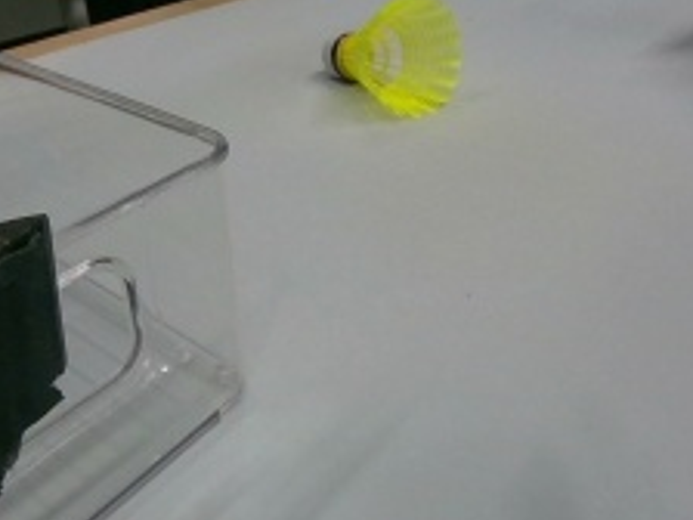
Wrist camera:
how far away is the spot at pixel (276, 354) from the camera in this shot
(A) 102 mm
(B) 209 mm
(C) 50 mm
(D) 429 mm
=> B
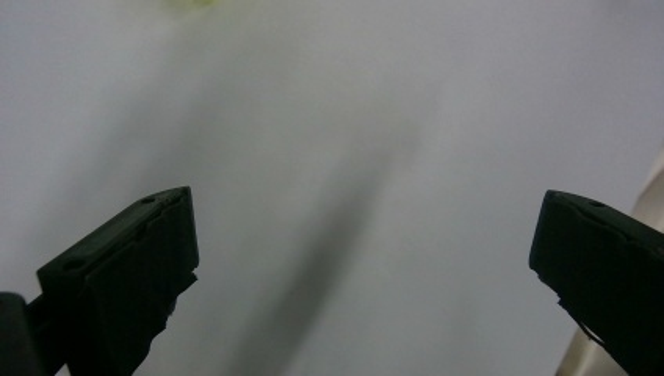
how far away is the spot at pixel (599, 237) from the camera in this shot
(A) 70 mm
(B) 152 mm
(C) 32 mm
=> A
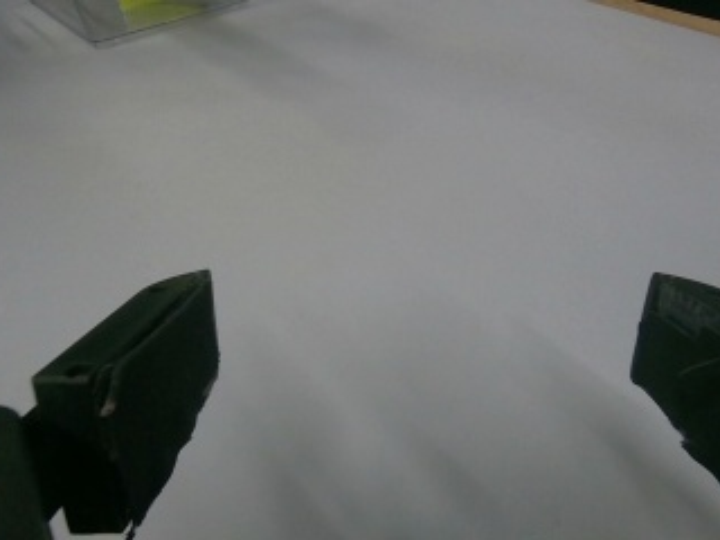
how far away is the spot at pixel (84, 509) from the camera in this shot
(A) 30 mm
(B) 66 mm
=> B
